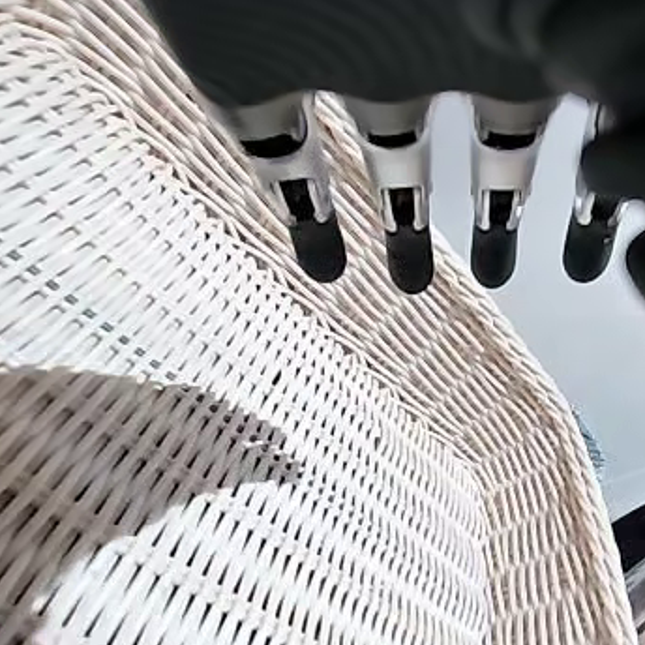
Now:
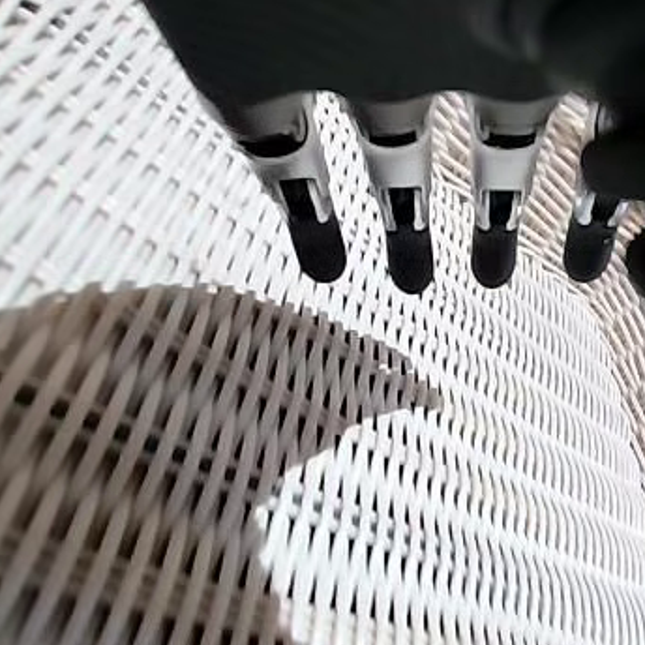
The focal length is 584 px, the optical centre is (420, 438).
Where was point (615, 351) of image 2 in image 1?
[484, 530]
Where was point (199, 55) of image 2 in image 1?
on the gripper
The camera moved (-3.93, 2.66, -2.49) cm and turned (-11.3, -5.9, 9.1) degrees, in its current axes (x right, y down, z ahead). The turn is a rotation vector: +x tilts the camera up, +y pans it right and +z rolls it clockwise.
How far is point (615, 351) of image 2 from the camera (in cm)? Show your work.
Match in image 1: (484, 530)
Lens distortion: small
With the camera's turn undone = (484, 530) rotated by (11.3, 5.9, -9.1) degrees = (550, 399)
Shift in x = 550 − 615 = -65 px
Pixels from centre = 550 − 420 = 130 px
Depth = (focal length × move right − pixels from centre × move ahead) ÷ shift = (584 × (-3.93) − 130 × (-2.49)) ÷ (-65) = (-2295.12 − (-323.7)) ÷ (-65) = -1971.42 ÷ (-65) = 30.3 cm
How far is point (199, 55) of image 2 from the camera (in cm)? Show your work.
Match in image 1: it moves with the camera, so can't triangulate
Estimated depth ≈ 7.3 cm
